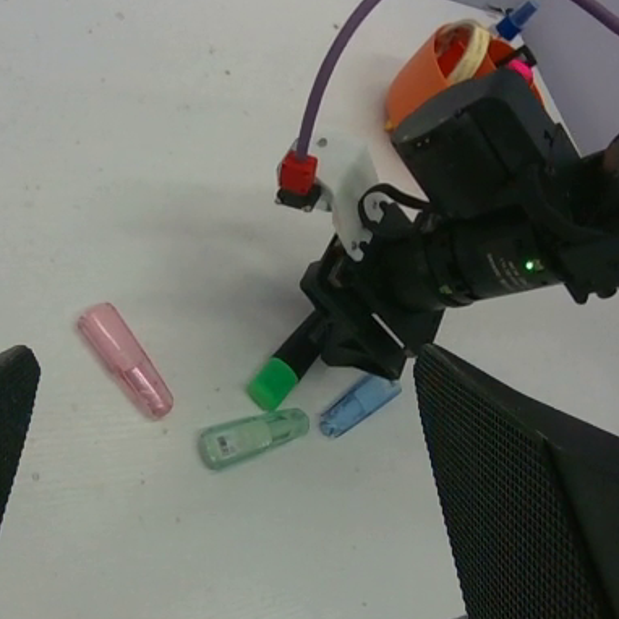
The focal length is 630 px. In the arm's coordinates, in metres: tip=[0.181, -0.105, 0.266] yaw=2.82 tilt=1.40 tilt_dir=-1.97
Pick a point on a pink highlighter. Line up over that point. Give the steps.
Pink highlighter: at (101, 324)
Where the gripper would land: (34, 545)
Offset right in the picture ≈ 0.019 m
Offset up in the picture ≈ 0.136 m
Picture right, in the arm's axes = (cos(yaw), sin(yaw)) = (cos(2.82), sin(2.82)) = (-0.949, 0.316)
Picture up, in the arm's axes = (-sin(yaw), cos(yaw)) = (-0.316, -0.949)
Move = offset right · picture right + offset up · picture up = 0.019 · (-0.949, 0.316) + 0.136 · (-0.316, -0.949) = (-0.061, -0.123) m
New position = tip + move = (0.181, -0.105) + (-0.061, -0.123) = (0.120, -0.228) m
Length of the move = √((-0.061)² + (-0.123)²) = 0.137 m
Already lined up (within 0.02 m)? 0.137 ≥ 0.02, so no
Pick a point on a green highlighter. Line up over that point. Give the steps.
Green highlighter: at (295, 357)
Where the gripper would land: (34, 545)
Offset right in the picture ≈ 0.161 m
Offset up in the picture ≈ 0.137 m
Picture right, in the arm's axes = (cos(yaw), sin(yaw)) = (cos(2.82), sin(2.82)) = (-0.949, 0.316)
Picture up, in the arm's axes = (-sin(yaw), cos(yaw)) = (-0.316, -0.949)
Move = offset right · picture right + offset up · picture up = 0.161 · (-0.949, 0.316) + 0.137 · (-0.316, -0.949) = (-0.196, -0.079) m
New position = tip + move = (0.181, -0.105) + (-0.196, -0.079) = (-0.015, -0.184) m
Length of the move = √((-0.196)² + (-0.079)²) = 0.211 m
Already lined up (within 0.02 m)? 0.211 ≥ 0.02, so no
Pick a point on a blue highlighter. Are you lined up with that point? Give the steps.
Blue highlighter: at (370, 392)
Where the gripper would land: (34, 545)
Offset right in the picture ≈ 0.231 m
Offset up in the picture ≈ 0.123 m
Picture right, in the arm's axes = (cos(yaw), sin(yaw)) = (cos(2.82), sin(2.82)) = (-0.949, 0.316)
Picture up, in the arm's axes = (-sin(yaw), cos(yaw)) = (-0.316, -0.949)
Move = offset right · picture right + offset up · picture up = 0.231 · (-0.949, 0.316) + 0.123 · (-0.316, -0.949) = (-0.258, -0.044) m
New position = tip + move = (0.181, -0.105) + (-0.258, -0.044) = (-0.077, -0.149) m
Length of the move = √((-0.258)² + (-0.044)²) = 0.262 m
Lined up (within 0.02 m)? 0.262 ≥ 0.02, so no
